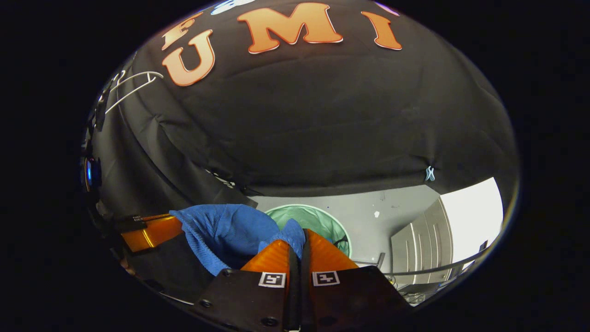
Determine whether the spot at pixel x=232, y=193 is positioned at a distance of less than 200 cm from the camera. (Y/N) Y
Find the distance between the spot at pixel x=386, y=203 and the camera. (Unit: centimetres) The camera is 90.3 cm from the spot at pixel x=386, y=203.
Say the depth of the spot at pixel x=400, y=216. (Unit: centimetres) Its depth is about 80.5 cm.
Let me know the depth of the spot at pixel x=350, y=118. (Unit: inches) 24.3 in, roughly.
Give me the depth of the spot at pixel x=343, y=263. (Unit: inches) 3.2 in or so.
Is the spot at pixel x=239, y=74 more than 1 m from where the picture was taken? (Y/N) N
